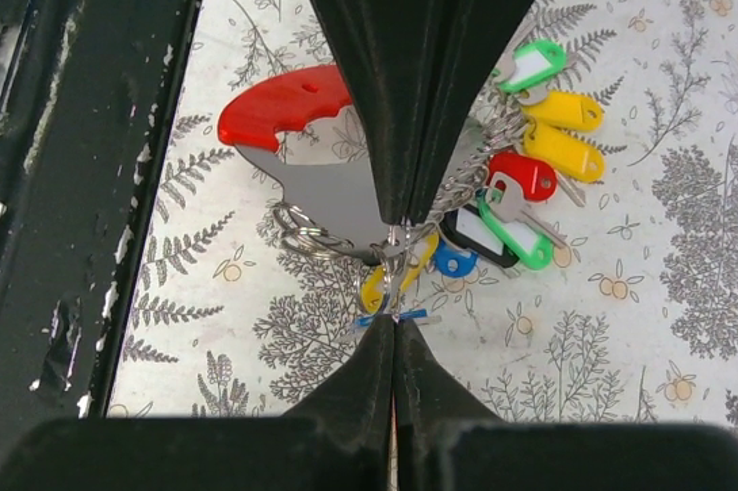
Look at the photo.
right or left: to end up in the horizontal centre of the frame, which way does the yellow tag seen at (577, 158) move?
Left
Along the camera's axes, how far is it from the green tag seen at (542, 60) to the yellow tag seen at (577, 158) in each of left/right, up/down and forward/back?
Right by 1.7 cm / down by 5.5 cm / back by 0.6 cm
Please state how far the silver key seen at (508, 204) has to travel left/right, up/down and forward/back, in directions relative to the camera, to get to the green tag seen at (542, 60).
Right by 2.3 cm / up by 8.1 cm / forward by 2.1 cm
